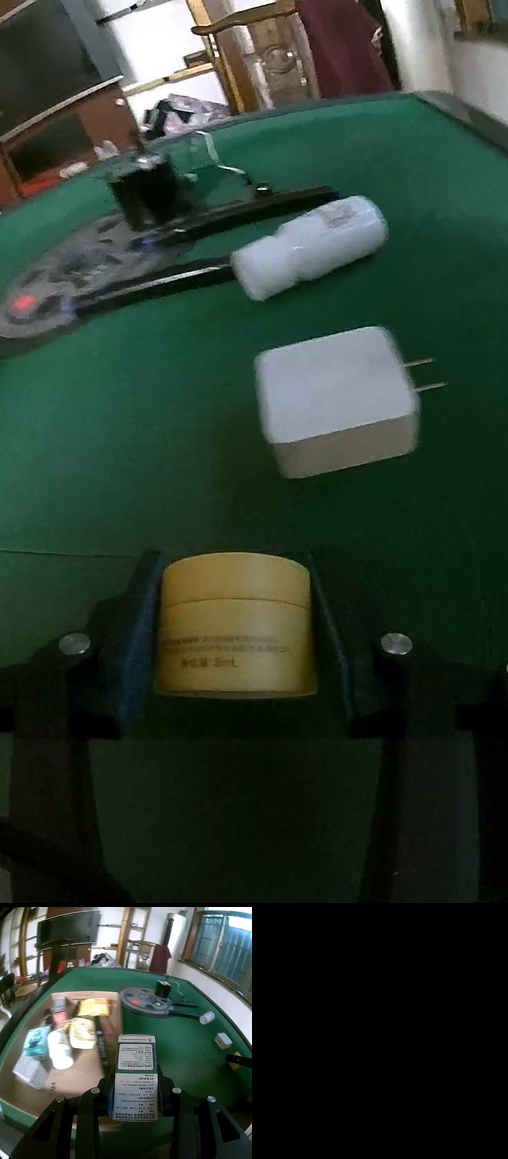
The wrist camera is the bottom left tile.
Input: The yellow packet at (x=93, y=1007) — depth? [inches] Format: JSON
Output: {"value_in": 10.3}
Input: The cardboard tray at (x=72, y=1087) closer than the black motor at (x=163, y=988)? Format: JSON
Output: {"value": true}
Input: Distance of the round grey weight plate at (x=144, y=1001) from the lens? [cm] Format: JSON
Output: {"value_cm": 36.9}
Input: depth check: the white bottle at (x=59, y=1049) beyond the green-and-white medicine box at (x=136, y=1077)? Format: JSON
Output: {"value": true}
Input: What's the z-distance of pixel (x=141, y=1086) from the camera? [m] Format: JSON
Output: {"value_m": 0.088}
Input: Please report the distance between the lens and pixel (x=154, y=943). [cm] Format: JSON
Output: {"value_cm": 101.7}
